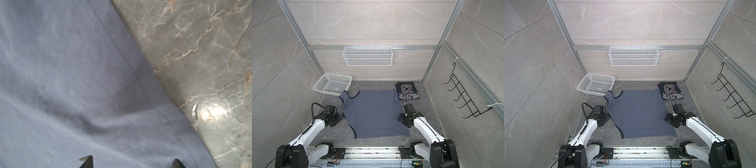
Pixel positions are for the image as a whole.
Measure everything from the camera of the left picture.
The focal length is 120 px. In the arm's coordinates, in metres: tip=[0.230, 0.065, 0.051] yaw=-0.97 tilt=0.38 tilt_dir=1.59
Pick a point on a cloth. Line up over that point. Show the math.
Cloth: pixel (63, 82)
Spot straight below the gripper: (144, 134)
Offset right in the picture ~ -0.099 m
Offset up in the picture ~ 0.052 m
Picture right, in the arm's axes = (cos(yaw), sin(yaw)) = (cos(-0.97), sin(-0.97)) = (0.565, -0.825)
Picture up, in the arm's axes = (-sin(yaw), cos(yaw)) = (0.825, 0.565)
Move = offset right * picture right + offset up * picture up = -0.099 * (0.565, -0.825) + 0.052 * (0.825, 0.565) = (-0.013, 0.111) m
New position = tip + move = (0.230, 0.065) + (-0.013, 0.111) = (0.217, 0.176) m
Distance to move = sqrt((-0.013)**2 + 0.111**2) = 0.112 m
Lined up to begin with (within 0.02 m)? 0.112 >= 0.02, so no
